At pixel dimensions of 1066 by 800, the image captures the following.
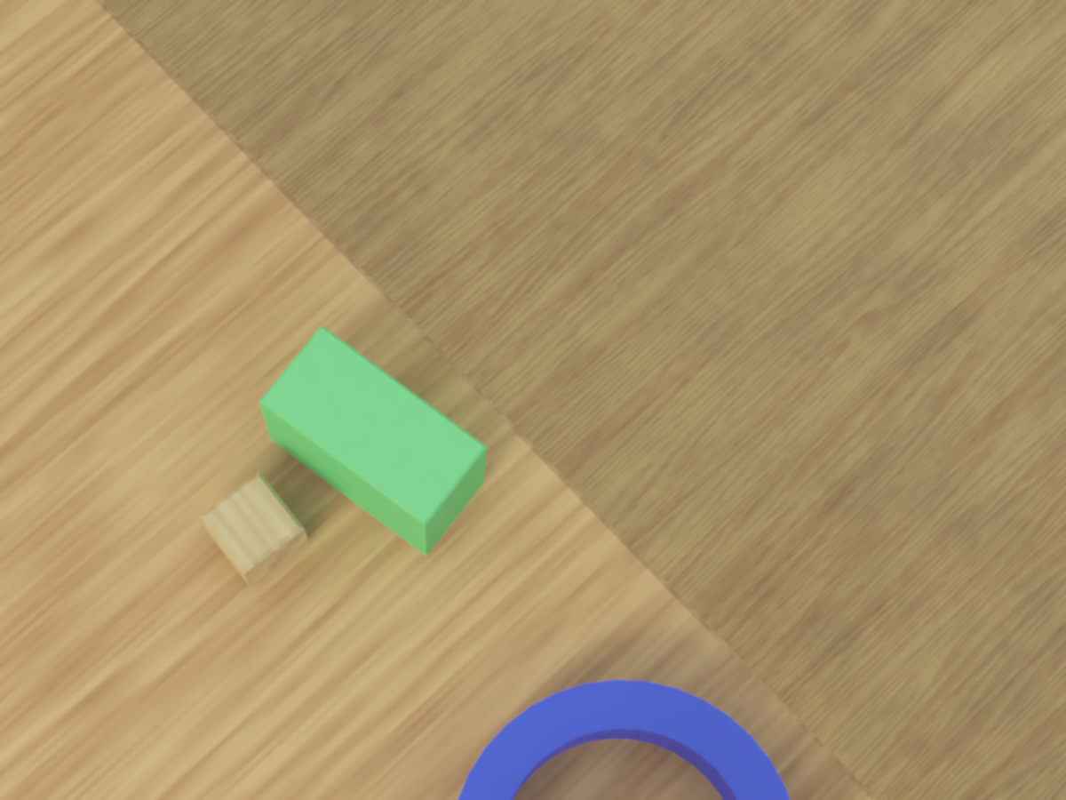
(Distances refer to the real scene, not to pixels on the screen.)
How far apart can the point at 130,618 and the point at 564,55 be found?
0.821 m

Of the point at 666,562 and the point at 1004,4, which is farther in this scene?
the point at 1004,4

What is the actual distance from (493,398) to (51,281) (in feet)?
2.180

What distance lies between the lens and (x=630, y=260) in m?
1.372

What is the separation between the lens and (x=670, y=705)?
63.7 cm

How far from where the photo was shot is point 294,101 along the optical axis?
1.393 m

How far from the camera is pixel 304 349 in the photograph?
64.1cm

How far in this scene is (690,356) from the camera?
1355 millimetres

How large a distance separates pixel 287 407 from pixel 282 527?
39 mm

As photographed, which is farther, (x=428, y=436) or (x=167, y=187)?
(x=167, y=187)

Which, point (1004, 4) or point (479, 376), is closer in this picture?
point (479, 376)

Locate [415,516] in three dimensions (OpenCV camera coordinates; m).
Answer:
(-0.035, 0.035, 0.628)

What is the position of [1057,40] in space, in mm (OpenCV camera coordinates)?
(358, -246, 1429)

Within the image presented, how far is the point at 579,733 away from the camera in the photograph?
63.3 centimetres

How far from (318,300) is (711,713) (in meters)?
0.189

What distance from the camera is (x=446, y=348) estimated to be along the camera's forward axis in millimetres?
1350

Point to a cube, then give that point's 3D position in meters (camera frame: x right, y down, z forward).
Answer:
(254, 529), at (-0.086, 0.040, 0.648)

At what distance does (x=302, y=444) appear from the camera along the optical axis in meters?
0.648
